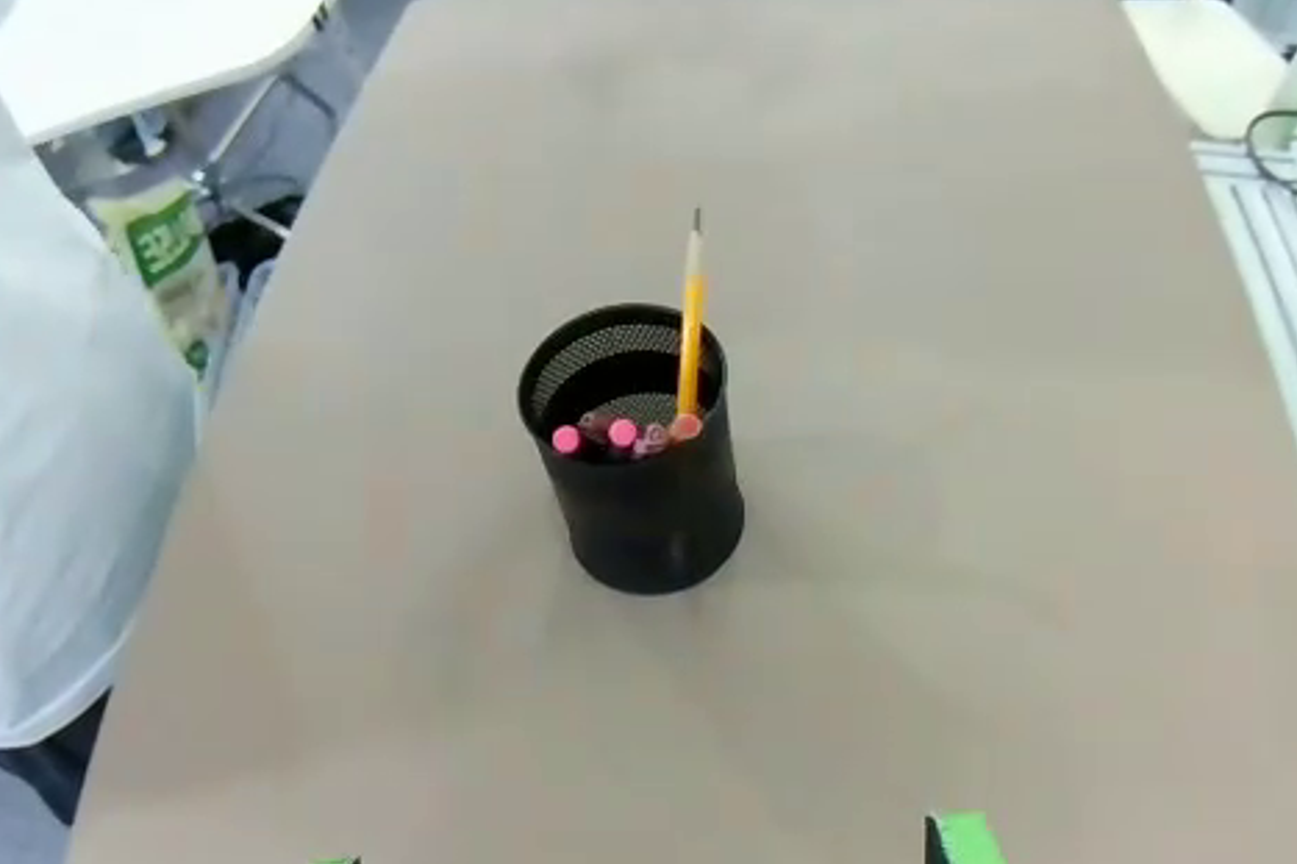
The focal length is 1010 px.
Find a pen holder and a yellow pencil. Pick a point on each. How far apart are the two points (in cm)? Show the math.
Pen holder: pixel (651, 520), depth ≈ 40.0 cm
Yellow pencil: pixel (690, 326), depth ≈ 38.7 cm
Difference across the image ≈ 7.8 cm
Depth difference = 40.0 − 38.7 = 1.3 cm
Straight-line distance = √(difference across the image² + depth difference²) = √(7.8² + 1.3²) = 7.9 cm
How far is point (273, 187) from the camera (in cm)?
229.0
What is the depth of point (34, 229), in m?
0.492
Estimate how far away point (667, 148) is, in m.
0.610
